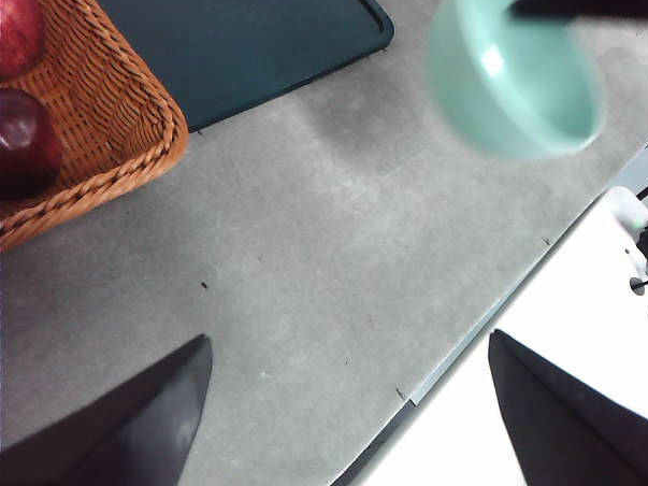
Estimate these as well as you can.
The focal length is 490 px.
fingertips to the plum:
24.6 centimeters
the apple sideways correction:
Left: 19.8 centimeters
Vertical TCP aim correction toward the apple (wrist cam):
Up
